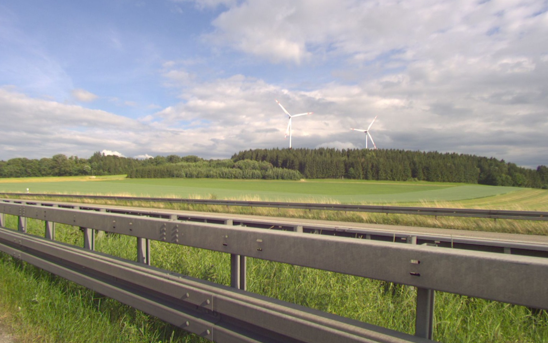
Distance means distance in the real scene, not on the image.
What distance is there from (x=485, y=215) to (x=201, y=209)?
15751 mm

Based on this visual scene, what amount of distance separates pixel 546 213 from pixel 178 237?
12.4m

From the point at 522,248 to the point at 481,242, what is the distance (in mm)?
1128

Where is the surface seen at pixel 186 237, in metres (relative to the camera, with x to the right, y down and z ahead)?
(-2.87, 2.09, 11.57)

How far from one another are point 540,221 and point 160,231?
13433mm

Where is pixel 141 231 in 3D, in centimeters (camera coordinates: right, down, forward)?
(-491, 216, 1296)

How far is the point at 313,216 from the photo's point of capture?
58.9 feet

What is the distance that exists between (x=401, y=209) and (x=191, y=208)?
45.2 ft

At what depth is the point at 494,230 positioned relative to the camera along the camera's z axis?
13.2m

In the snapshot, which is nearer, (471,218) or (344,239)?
(344,239)

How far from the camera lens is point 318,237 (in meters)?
11.3

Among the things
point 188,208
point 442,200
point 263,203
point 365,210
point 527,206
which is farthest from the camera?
point 188,208

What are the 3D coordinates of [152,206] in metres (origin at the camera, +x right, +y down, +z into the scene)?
(-9.35, 2.57, 26.75)

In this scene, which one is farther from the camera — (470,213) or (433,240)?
(470,213)

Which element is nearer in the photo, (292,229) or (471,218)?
(292,229)

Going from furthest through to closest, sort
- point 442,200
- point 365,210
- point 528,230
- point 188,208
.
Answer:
point 188,208
point 365,210
point 442,200
point 528,230

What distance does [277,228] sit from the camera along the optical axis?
1380 centimetres

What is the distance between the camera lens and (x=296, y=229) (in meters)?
13.4

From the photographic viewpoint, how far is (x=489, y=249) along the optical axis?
9247 mm

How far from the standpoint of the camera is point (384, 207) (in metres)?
16.0

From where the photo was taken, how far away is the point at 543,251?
8996 millimetres

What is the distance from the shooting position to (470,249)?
9387mm

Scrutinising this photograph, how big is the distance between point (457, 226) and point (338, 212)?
5.36 metres
